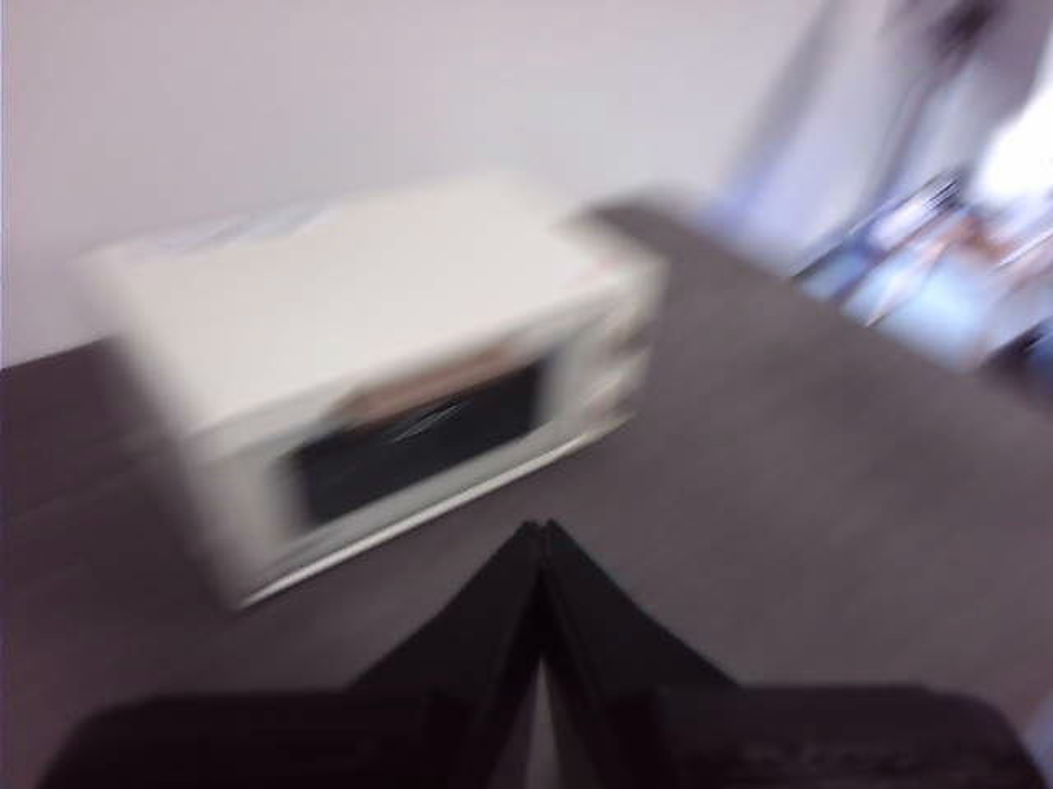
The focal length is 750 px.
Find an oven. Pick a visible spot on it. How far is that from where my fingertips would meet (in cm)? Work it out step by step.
Where the fingertips would meet: pixel (544, 574), depth ≈ 12.3 cm
Oven: pixel (380, 364), depth ≈ 47.5 cm
Forward = object depth − fingertip depth = 47.5 − 12.3 = 35.2 cm
Right of the fingertips ≈ -10.1 cm
Down from the fingertips ≈ -5.0 cm
Distance = √(forward² + right² + down²) = √(35.2² + (-10.1)² + (-5.0)²) = 37.0 cm
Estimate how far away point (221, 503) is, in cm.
45.8
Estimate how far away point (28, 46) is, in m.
0.57
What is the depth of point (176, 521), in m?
0.60
